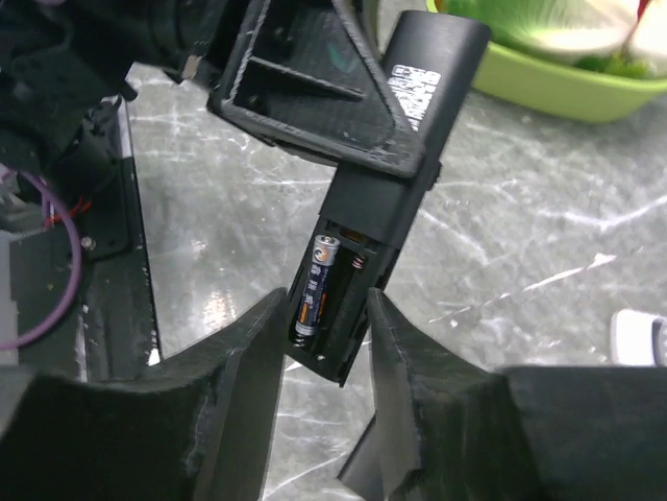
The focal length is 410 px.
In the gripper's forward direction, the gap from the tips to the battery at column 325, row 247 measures 2.5cm.
